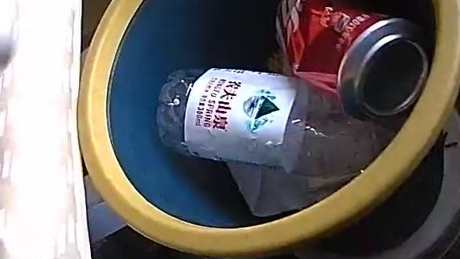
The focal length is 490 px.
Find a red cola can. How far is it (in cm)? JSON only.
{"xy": [357, 57], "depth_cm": 24.2}
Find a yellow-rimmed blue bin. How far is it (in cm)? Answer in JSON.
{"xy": [199, 0], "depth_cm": 34.0}
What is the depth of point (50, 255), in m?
0.23
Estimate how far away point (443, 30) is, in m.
0.20
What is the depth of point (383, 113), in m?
0.27
